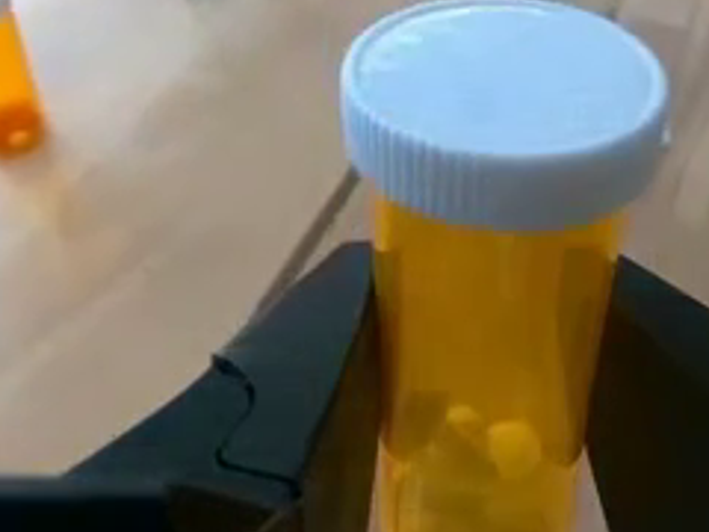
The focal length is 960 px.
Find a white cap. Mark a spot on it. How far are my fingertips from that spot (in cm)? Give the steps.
Where the fingertips would meet: at (493, 293), depth ~ 11.0 cm
White cap: at (500, 87), depth ~ 8.5 cm
Forward = object depth - fingertip depth = 8.5 - 11.0 = -2.5 cm
Right of the fingertips ~ -0.2 cm
Down from the fingertips ~ -2.2 cm
Distance = sqrt(forward**2 + right**2 + down**2) = sqrt((-2.5)**2 + (-0.2)**2 + (-2.2)**2) = 3.3 cm
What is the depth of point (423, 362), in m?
0.092
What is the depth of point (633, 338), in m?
0.084
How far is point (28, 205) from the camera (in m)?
0.307
